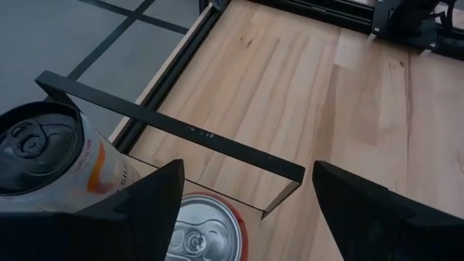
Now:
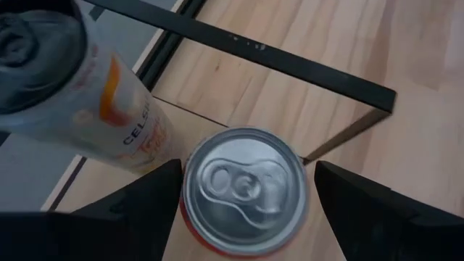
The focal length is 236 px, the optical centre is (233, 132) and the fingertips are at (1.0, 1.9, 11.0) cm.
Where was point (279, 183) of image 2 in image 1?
[221, 238]
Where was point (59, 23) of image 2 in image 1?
[65, 124]
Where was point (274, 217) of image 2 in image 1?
out of view
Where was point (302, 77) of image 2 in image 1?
[240, 159]
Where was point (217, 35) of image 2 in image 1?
[178, 126]
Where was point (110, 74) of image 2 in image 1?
[98, 157]
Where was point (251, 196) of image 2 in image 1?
[199, 250]
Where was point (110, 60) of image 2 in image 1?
[99, 146]
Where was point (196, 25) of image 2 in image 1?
[160, 117]
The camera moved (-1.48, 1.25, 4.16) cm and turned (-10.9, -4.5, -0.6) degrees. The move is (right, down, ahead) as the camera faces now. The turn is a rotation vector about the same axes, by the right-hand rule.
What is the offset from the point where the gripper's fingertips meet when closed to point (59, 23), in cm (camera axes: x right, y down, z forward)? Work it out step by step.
In image 1: (65, 124)
Lens distortion: small
With the camera's turn undone = (65, 124) rotated by (10.9, 4.5, 0.6) degrees = (88, 78)
Shift in y = 78 − 23 = 55 px
Pixels from centre = 78 − 132 = -54 px
Depth = (focal length × move down − pixels from centre × move ahead) ÷ shift = (236 × 1.25 − (-54) × 4.16) ÷ 55 = (295 − (-224.64)) ÷ 55 = 519.64 ÷ 55 = 9.4 cm
Right of the camera = (x − centre x) × depth ÷ focal length = (59 − 233) × 9.4 ÷ 236 = -6.9 cm
Down from the camera = (y − centre y) × depth ÷ focal length = (23 − 132) × 9.4 ÷ 236 = -4.3 cm
Offset = (right, down, depth) − fingertips = (-6.9, -4.3, 9.4) − (1.0, 1.9, 11.0) = (-7.9, -6.2, -1.6) cm
Between the fingers? no
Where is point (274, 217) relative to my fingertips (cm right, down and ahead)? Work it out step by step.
In image 1: out of view, so can't triangulate
Depth by eye ≈ 10.0 cm
Right of the camera = (x − centre x) × depth ÷ focal length = (274 − 233) × 10.0 ÷ 236 = 1.7 cm
Down from the camera = (y − centre y) × depth ÷ focal length = (217 − 132) × 10.0 ÷ 236 = 3.6 cm
Offset = (right, down, depth) − fingertips = (1.7, 3.6, 10.0) − (1.0, 1.9, 11.0) = (0.7, 1.7, -1.0) cm
Between the fingers? maybe
